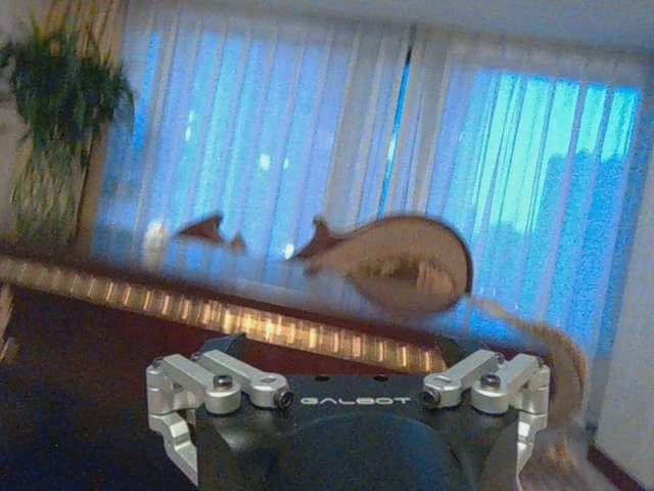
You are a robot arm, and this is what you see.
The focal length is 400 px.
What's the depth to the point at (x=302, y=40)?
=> Roughly 2.74 m
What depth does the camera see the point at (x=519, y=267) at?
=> Roughly 2.58 m
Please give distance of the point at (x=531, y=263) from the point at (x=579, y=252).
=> Roughly 0.30 m
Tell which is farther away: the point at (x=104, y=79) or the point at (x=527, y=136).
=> The point at (x=527, y=136)
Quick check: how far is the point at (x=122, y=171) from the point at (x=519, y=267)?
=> Roughly 2.85 m
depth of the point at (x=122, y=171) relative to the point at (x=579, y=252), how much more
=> Roughly 0.40 m
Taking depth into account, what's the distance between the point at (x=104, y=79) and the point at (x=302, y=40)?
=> Roughly 1.32 m
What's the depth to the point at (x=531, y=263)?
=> Roughly 2.57 m
